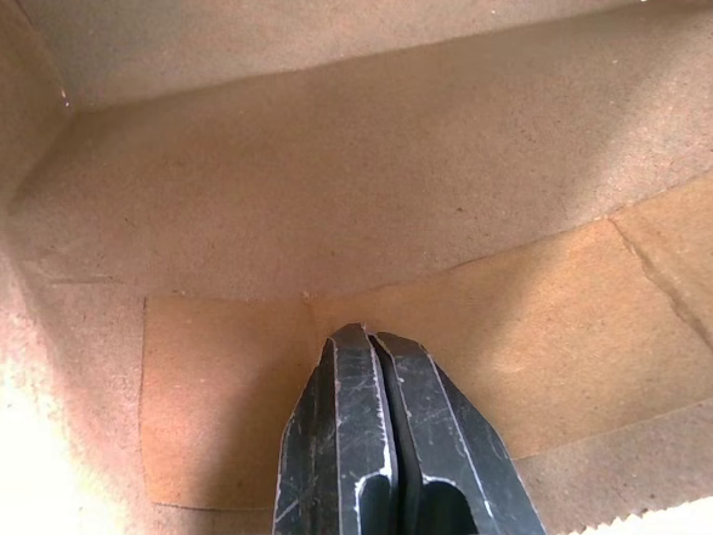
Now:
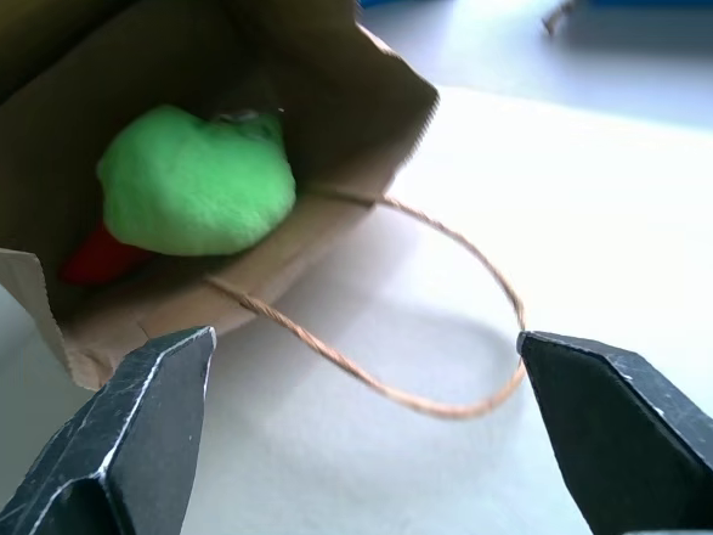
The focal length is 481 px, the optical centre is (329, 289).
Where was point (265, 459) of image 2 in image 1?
out of view
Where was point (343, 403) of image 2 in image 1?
out of view
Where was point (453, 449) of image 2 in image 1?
out of view
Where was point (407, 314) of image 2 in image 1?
out of view
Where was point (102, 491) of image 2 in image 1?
on the gripper
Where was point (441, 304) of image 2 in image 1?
out of view
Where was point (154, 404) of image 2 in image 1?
on the gripper
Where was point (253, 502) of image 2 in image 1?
out of view
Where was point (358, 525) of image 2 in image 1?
out of view
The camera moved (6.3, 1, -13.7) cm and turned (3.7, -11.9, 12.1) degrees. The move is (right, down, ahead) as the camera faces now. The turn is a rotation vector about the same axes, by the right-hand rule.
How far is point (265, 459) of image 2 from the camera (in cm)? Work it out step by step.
Same point in image 1: out of view, so can't triangulate
Depth by eye ≈ 18.5 cm
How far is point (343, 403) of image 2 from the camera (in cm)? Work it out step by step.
Same point in image 1: out of view, so can't triangulate
Depth by eye ≈ 18.5 cm
